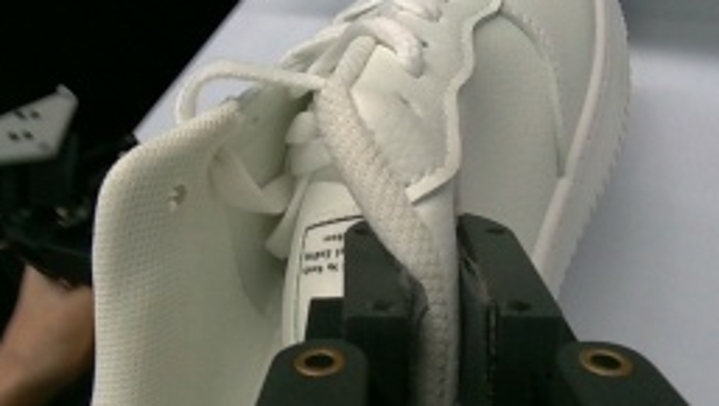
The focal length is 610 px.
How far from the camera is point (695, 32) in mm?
254

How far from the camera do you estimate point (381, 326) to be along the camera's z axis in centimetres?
7.7

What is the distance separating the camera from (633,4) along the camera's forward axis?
0.929ft

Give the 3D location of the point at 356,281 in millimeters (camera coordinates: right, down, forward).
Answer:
(0, 11, 85)

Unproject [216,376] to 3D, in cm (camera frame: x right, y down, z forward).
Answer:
(-3.0, 3.6, 12.6)

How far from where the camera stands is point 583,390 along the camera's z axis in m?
0.063

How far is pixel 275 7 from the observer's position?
52.6cm

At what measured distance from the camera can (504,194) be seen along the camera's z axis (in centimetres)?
13.7

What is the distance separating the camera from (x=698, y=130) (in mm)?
229

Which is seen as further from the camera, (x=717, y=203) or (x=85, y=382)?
(x=85, y=382)

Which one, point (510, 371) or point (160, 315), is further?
point (160, 315)

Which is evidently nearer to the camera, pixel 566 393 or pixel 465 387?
pixel 566 393

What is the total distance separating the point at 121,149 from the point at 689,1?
1.117 feet

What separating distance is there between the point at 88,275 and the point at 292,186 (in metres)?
0.250

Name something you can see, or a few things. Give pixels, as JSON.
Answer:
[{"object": "sneaker", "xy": [479, 49]}]

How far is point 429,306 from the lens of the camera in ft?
0.289

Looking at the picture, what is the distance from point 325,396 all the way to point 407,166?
0.048 meters
